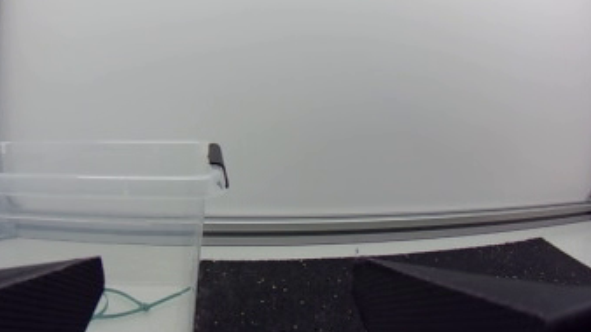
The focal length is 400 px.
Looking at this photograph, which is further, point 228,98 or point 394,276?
point 228,98

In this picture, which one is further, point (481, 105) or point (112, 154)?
point (481, 105)

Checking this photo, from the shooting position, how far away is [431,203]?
709 mm

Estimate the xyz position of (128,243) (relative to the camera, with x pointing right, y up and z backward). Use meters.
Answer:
(-0.137, -0.066, -0.304)

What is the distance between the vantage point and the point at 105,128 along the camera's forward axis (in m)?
0.562

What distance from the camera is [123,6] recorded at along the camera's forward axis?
1.718ft

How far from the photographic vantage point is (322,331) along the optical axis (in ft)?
1.209

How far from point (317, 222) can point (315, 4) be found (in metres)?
0.342

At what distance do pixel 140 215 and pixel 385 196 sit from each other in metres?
0.485

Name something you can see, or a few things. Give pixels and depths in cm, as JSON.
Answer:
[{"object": "bin", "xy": [77, 177], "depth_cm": 25.7}]

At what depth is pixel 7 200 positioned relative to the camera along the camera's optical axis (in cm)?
26.3

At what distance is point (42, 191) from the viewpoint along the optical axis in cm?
25.2

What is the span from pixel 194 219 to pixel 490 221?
0.611m

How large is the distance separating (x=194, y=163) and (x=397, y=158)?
0.376 meters

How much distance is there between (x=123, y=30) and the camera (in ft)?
1.748

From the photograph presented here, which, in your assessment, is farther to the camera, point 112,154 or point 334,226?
point 334,226

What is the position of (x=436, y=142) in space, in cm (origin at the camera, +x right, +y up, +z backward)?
(25.5, 4.1, -68.3)

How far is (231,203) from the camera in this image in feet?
2.070
